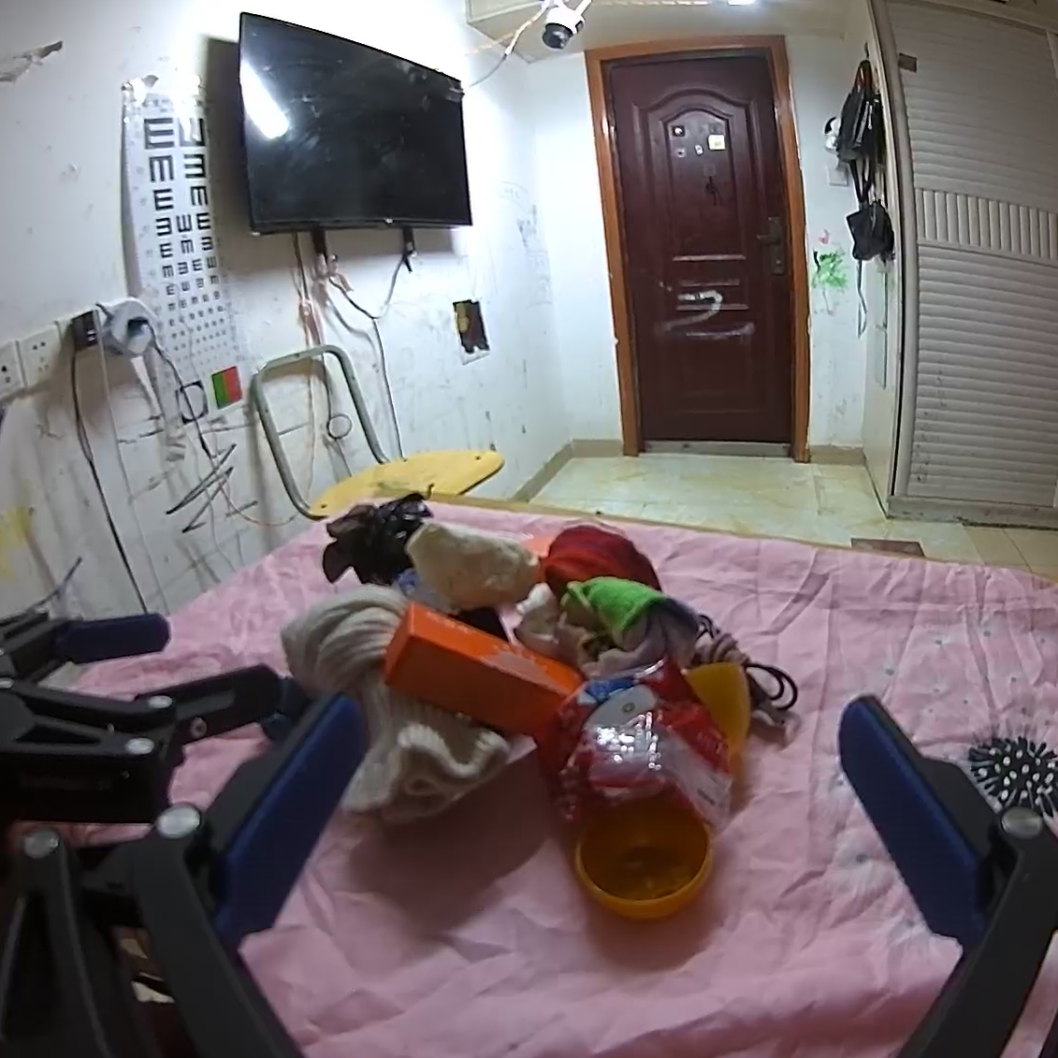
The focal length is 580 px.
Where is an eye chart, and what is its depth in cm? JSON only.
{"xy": [173, 195], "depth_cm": 71.3}
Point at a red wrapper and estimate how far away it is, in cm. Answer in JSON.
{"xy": [645, 751], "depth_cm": 16.7}
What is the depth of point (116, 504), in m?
0.724
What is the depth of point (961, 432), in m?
1.795
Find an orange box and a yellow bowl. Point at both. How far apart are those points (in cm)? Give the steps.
Orange box: at (477, 672), depth ≈ 18.9 cm
Yellow bowl: at (643, 861), depth ≈ 17.0 cm
Difference in the image plane ≈ 8.3 cm
Depth difference = 18.9 − 17.0 = 1.9 cm
Distance = √(difference in the image plane² + depth difference²) = √(8.3² + 1.9²) = 8.5 cm
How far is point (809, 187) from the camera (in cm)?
203.5
